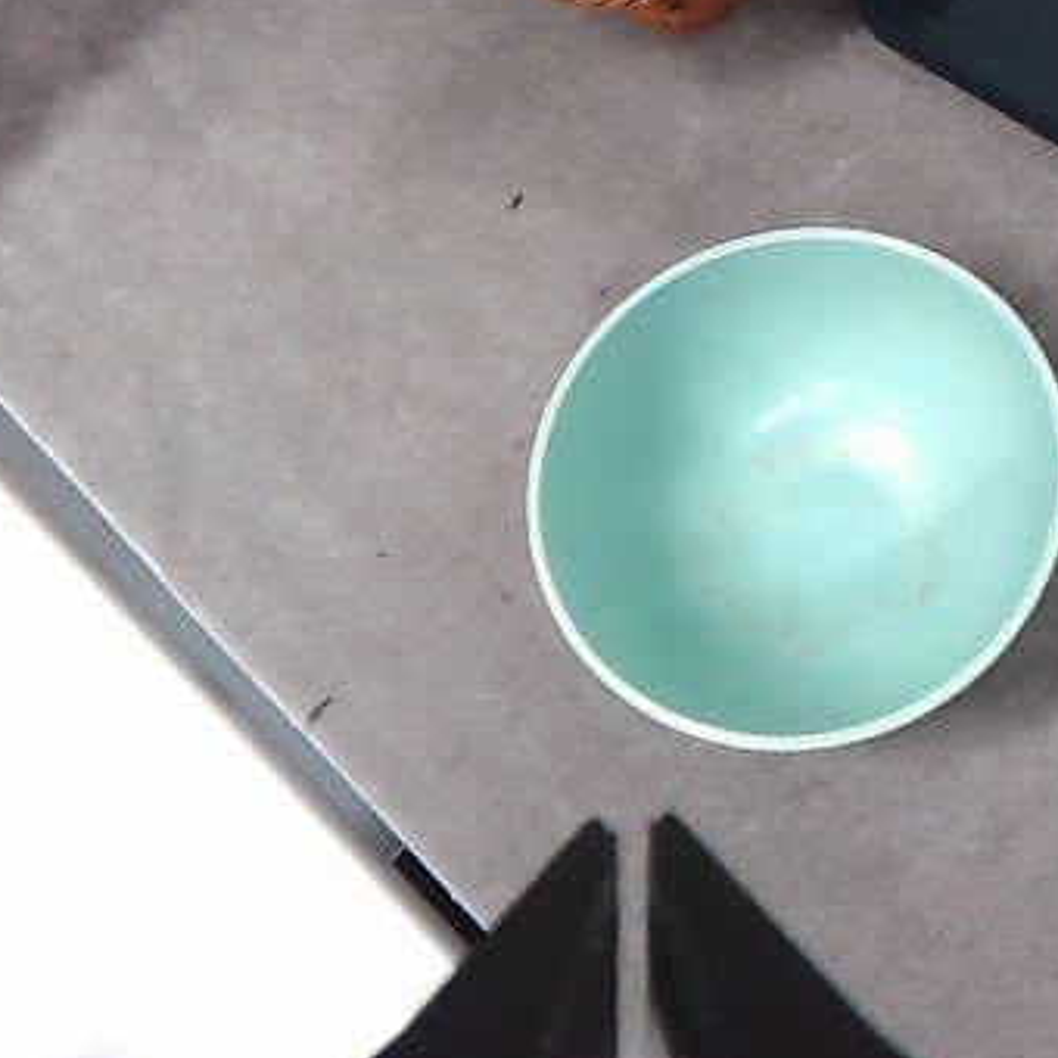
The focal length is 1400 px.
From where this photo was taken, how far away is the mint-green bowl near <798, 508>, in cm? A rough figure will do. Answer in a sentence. The mint-green bowl near <798, 508> lies at roughly 36 cm from the camera.
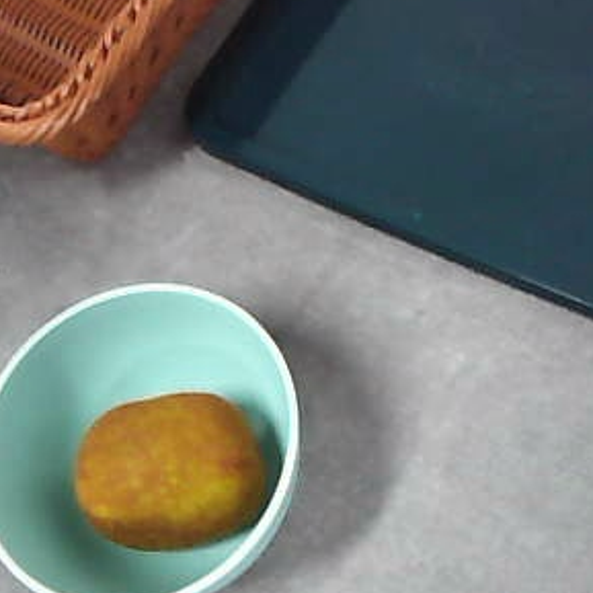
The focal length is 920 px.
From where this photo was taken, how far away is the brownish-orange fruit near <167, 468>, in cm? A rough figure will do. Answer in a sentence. The brownish-orange fruit near <167, 468> lies at roughly 32 cm from the camera.
